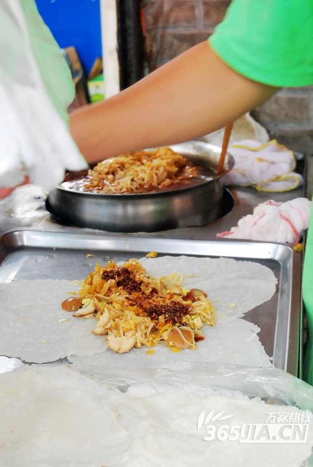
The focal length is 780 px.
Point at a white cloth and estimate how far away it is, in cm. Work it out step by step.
Pixel: (263, 167)
Opposite edges: (229, 152), (301, 176)
Size in pixels = sqrt((301 - 229)^2 + (176 - 152)^2) = 76 px
Physical size: about 16.6 cm
Depth = focal length * physical size / size in pixels = 780 * 16.6 / 76 = 170.4 cm
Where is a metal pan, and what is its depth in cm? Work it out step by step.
Pixel: (149, 203)
Opposite edges: (60, 219), (221, 184)
Size in pixels = sqrt((221 - 60)^2 + (219 - 184)^2) = 165 px
Physical size: about 31.4 cm
Depth = focal length * physical size / size in pixels = 780 * 31.4 / 165 = 148.4 cm
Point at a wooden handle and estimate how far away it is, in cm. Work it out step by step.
Pixel: (224, 147)
Opposite edges: (218, 174), (230, 123)
Size in pixels = sqrt((230 - 218)^2 + (174 - 123)^2) = 52 px
Physical size: about 10.6 cm
Depth = focal length * physical size / size in pixels = 780 * 10.6 / 52 = 159.0 cm
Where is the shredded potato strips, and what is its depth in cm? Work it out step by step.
Pixel: (144, 307)
Opposite edges: (79, 291), (214, 324)
Size in pixels = sqrt((214 - 79)^2 + (324 - 291)^2) = 139 px
Physical size: about 21.9 cm
Depth = focal length * physical size / size in pixels = 780 * 21.9 / 139 = 122.9 cm
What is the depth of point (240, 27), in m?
0.973
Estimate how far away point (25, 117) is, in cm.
82.7
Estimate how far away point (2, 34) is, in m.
0.816
